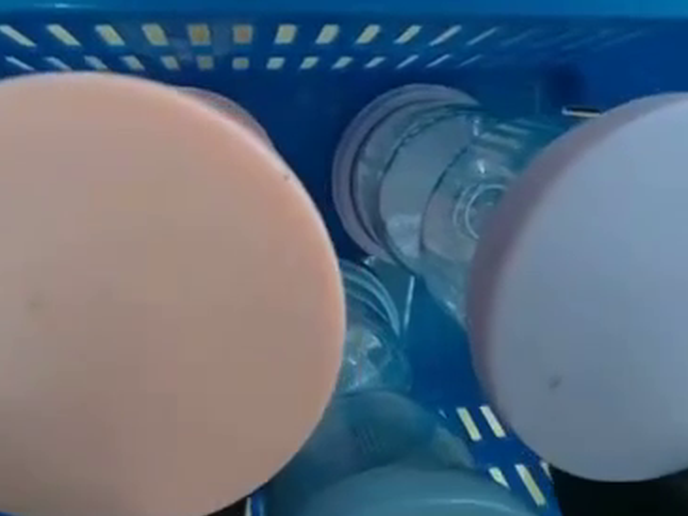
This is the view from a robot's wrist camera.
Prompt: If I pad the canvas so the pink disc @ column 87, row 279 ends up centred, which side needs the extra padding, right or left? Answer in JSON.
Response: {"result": "left"}

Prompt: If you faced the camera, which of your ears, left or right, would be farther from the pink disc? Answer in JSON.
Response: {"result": "left"}

